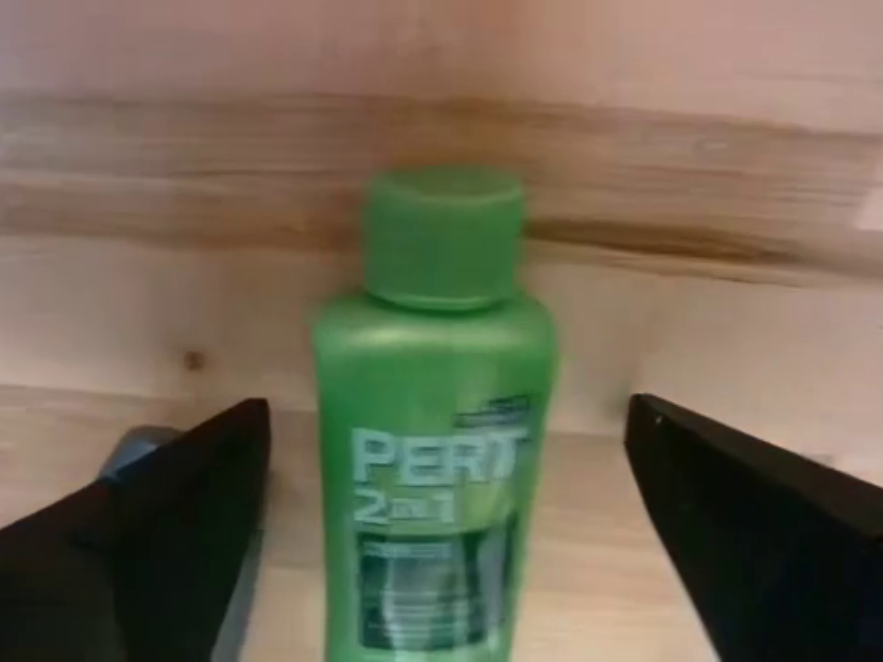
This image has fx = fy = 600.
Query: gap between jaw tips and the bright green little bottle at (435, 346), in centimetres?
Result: 3.3 centimetres
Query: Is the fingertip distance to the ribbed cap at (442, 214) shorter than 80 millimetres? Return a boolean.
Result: true
